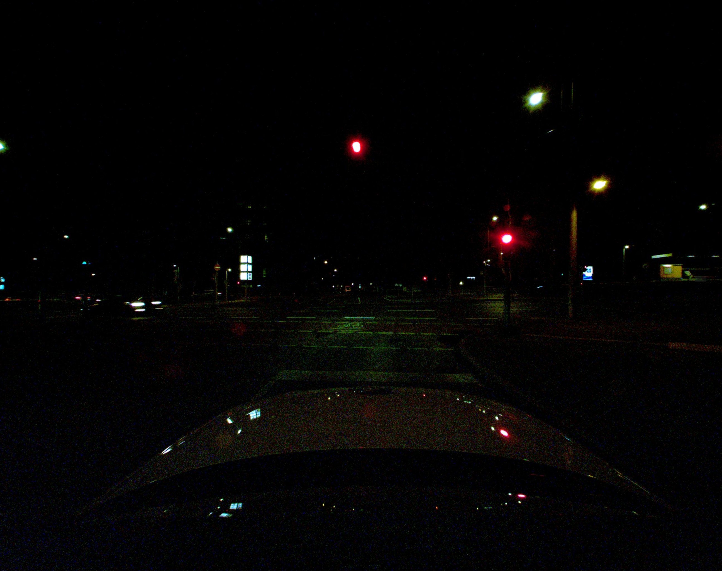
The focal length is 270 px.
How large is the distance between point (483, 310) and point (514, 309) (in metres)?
1.85

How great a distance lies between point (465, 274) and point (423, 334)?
189 ft

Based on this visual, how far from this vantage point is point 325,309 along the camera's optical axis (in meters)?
18.5

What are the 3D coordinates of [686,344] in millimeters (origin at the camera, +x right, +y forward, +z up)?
(7102, 5988, -1331)

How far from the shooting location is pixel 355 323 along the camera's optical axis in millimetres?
11260

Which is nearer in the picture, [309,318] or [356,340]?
[356,340]

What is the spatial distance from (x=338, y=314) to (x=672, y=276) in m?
41.3

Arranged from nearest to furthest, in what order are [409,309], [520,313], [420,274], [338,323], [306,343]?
[306,343] → [338,323] → [520,313] → [409,309] → [420,274]

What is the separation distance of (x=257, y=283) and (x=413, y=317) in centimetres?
5373

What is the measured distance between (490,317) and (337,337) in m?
8.72

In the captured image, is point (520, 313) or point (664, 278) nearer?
point (520, 313)

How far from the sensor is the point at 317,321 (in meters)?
12.2

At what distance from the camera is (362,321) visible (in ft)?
38.8

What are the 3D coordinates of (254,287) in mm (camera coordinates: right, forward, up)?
(-22798, 54983, -638)

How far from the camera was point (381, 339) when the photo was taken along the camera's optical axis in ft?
25.8

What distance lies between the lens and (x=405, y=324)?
36.4 ft

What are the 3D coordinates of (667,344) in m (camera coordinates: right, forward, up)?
(6.78, 6.09, -1.34)

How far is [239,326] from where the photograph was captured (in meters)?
10.4

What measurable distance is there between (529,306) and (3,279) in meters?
92.8

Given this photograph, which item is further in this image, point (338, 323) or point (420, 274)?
point (420, 274)

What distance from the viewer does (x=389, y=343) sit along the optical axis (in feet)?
24.2

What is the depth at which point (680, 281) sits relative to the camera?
29.8 m

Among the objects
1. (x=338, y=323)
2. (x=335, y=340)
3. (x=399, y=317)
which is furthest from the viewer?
(x=399, y=317)
